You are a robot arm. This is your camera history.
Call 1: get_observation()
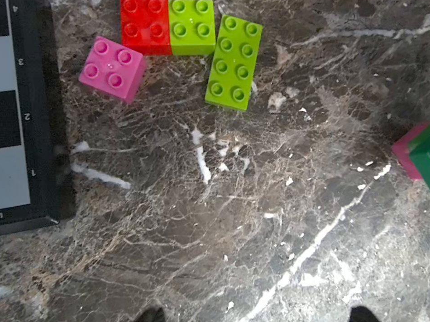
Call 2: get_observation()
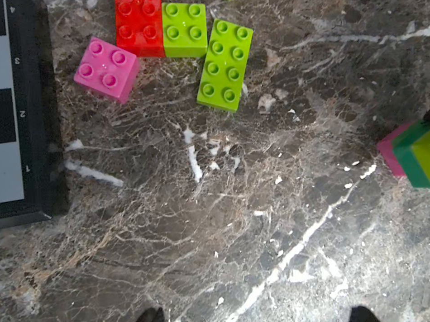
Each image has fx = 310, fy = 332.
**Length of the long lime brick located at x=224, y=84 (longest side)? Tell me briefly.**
Looks like 64 millimetres.

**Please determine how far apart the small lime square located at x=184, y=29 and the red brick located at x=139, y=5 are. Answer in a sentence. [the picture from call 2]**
It's about 34 millimetres.

